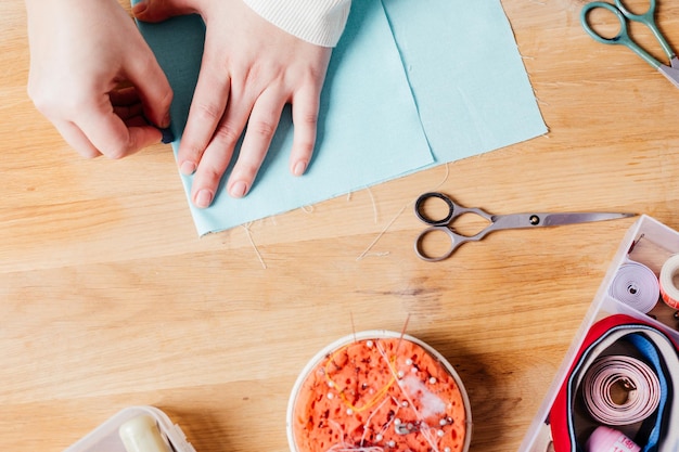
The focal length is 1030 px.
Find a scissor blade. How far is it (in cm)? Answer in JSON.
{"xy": [580, 218], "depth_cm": 73.0}
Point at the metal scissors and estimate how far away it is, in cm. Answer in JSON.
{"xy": [494, 222], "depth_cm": 72.8}
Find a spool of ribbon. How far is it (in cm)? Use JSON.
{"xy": [620, 390], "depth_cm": 72.0}
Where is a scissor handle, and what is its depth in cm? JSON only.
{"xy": [446, 224], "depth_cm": 73.1}
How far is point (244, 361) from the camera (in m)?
0.720
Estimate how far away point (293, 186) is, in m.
0.734
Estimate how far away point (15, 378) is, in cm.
71.4
